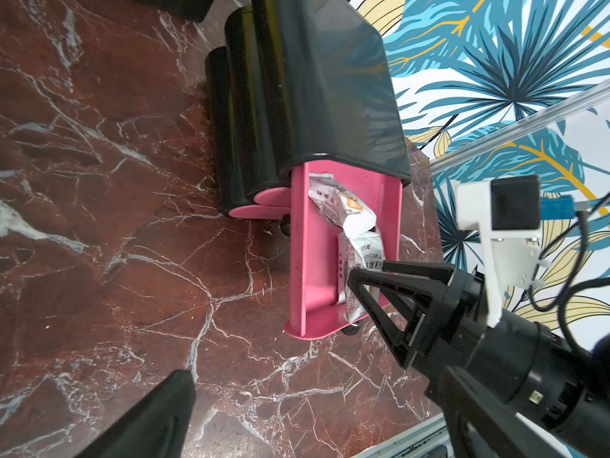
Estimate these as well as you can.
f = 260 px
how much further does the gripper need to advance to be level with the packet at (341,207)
Something like 166 mm.
